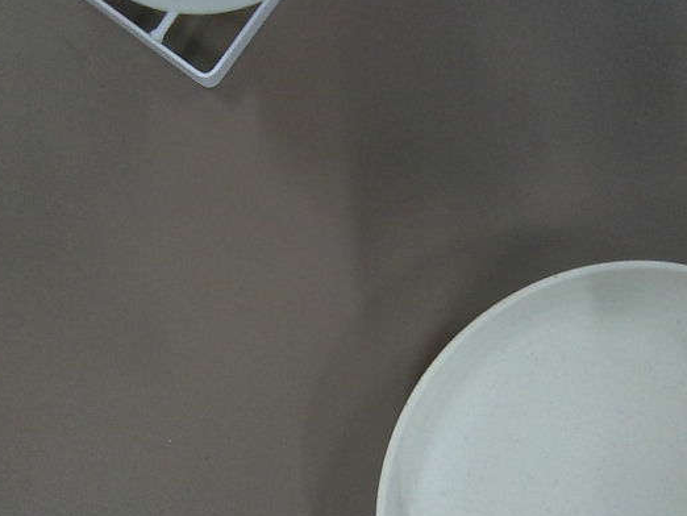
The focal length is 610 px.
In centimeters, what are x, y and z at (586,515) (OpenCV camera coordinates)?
(9.8, 10.4, 24.8)

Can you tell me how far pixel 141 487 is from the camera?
230 millimetres

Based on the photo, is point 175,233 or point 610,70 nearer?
point 175,233

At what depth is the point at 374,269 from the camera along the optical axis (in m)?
0.240

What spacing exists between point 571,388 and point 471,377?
0.138 feet

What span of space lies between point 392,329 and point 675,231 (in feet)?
0.404

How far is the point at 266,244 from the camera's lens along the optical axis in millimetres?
234

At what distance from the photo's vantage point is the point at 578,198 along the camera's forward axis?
0.820 feet

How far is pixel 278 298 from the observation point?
0.235 m

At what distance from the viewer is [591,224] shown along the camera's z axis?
25.1 cm

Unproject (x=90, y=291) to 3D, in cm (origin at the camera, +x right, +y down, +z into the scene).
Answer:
(-9.5, 1.3, 22.6)

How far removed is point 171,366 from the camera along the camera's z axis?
9.08 inches

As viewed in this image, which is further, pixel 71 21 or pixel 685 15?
pixel 685 15

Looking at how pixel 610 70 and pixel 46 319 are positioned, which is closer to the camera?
pixel 46 319

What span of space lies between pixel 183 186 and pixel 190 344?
0.060m

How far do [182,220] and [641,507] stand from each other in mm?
218

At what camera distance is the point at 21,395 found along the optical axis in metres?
0.224

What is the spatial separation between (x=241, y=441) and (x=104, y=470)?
2.09 inches

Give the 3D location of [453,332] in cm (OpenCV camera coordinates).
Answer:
(4.4, 3.0, 24.4)

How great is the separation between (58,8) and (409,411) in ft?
0.643

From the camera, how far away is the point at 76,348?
0.226 meters
